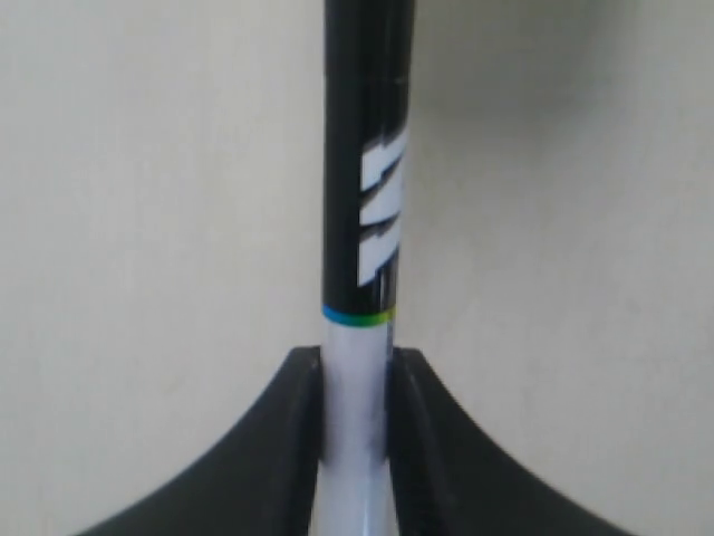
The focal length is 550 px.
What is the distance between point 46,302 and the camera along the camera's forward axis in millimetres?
155

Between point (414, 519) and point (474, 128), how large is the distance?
86mm

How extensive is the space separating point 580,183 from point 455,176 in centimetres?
2.9

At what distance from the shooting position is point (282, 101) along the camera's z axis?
13.4cm

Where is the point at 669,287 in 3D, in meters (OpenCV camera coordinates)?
(0.076, 0.011, 0.134)

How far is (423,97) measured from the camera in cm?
13.0

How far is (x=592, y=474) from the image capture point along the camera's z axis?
0.485ft

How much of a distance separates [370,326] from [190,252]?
7.0 centimetres

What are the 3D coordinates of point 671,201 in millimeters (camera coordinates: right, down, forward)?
(74, -10, 129)

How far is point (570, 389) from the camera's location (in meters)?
0.143

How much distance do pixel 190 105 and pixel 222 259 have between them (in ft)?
0.131

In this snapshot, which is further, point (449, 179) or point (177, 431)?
point (177, 431)

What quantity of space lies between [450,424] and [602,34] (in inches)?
3.63

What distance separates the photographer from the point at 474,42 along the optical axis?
0.126m

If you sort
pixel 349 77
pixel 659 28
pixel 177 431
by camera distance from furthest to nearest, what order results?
pixel 177 431
pixel 659 28
pixel 349 77

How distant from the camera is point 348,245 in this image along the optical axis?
91 millimetres

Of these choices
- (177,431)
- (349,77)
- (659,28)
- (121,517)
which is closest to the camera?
(121,517)

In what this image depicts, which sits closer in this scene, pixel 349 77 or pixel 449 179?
pixel 349 77

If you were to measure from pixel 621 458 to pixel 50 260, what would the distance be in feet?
0.532

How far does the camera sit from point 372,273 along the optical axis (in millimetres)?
93

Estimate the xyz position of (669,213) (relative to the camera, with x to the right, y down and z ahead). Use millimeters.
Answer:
(74, -7, 130)

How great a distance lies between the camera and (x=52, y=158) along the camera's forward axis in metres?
0.145
